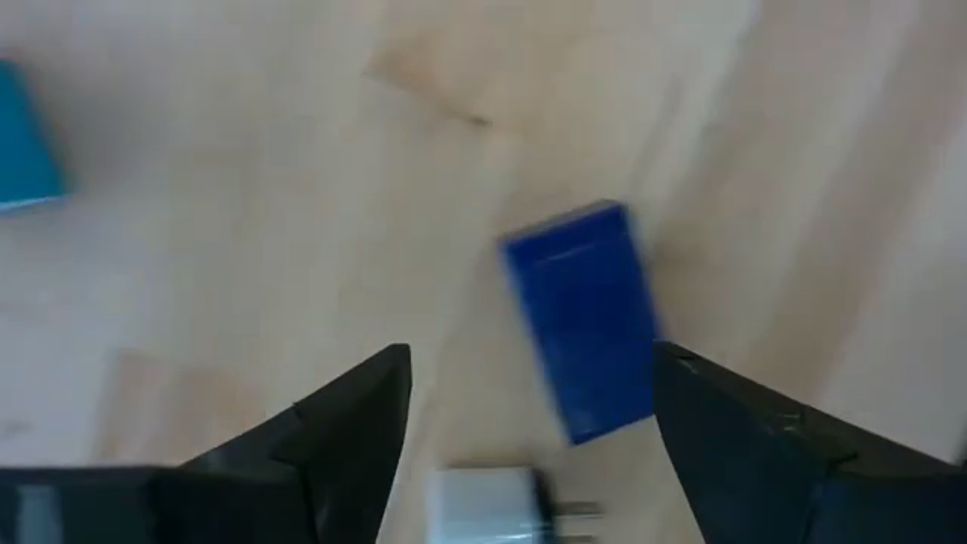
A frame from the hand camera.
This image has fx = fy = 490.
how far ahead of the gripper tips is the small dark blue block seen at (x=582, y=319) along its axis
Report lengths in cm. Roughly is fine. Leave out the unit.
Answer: 2
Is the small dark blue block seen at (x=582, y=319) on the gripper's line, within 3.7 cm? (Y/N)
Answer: Y
